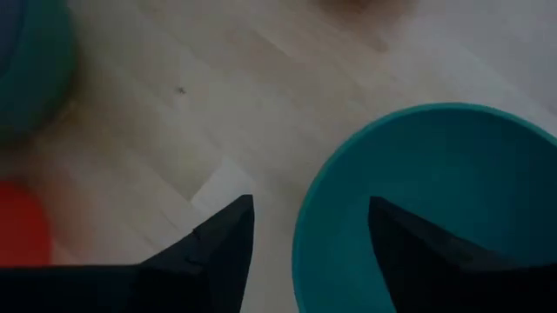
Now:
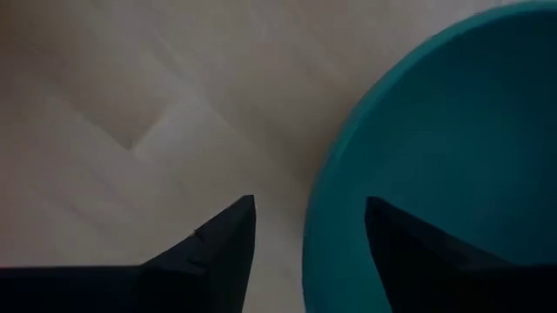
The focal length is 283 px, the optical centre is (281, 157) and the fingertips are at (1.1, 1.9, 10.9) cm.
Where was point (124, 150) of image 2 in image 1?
[185, 201]
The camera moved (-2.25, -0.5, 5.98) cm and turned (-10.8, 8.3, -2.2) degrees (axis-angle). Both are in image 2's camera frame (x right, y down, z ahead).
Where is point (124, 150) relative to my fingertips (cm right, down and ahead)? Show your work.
Same point in image 1: (185, 201)
Lens distortion: small, but the shift is too small to rely on once the turn is undone
Depth by eye ≈ 13.7 cm
Right of the camera = (x − centre x) × depth / focal length = (124 − 281) × 13.7 / 283 = -7.6 cm
Down from the camera = (y − centre y) × depth / focal length = (150 − 157) × 13.7 / 283 = -0.3 cm
Offset = (right, down, depth) − fingertips = (-7.6, -0.3, 13.7) − (1.1, 1.9, 10.9) = (-8.7, -2.2, 2.8) cm
Between the fingers? no
